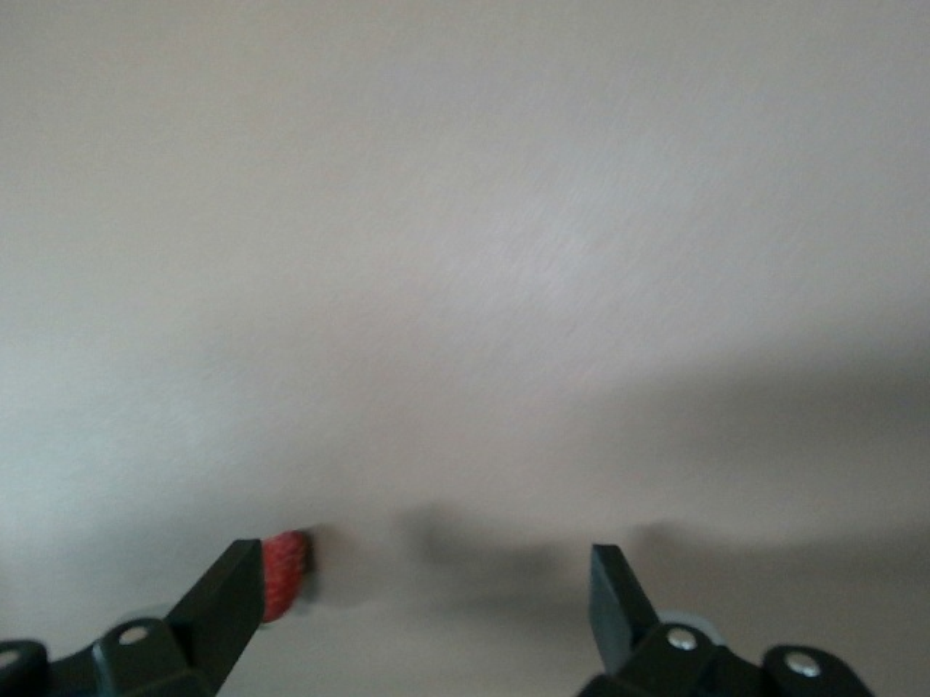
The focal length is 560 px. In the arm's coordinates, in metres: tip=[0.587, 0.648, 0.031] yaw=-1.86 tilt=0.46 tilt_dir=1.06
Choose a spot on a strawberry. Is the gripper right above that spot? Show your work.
Strawberry: pixel (285, 552)
Spot straight below the gripper: (475, 523)
Error right in the picture ≈ -0.079 m
Error up in the picture ≈ -0.019 m
Picture right, in the arm's axes = (cos(yaw), sin(yaw)) = (cos(-1.86), sin(-1.86)) = (-0.285, -0.958)
Picture up, in the arm's axes = (-sin(yaw), cos(yaw)) = (0.958, -0.285)
Move = error right × picture right + error up × picture up = -0.079 × (-0.285, -0.958) + (-0.019) × (0.958, -0.285) = (0.004, 0.081) m
New position = tip + move = (0.587, 0.648) + (0.004, 0.081) = (0.591, 0.729) m
Distance to move = √(0.004² + 0.081²) = 0.081 m
Lined up (within 0.02 m)? 0.081 ≥ 0.02, so no
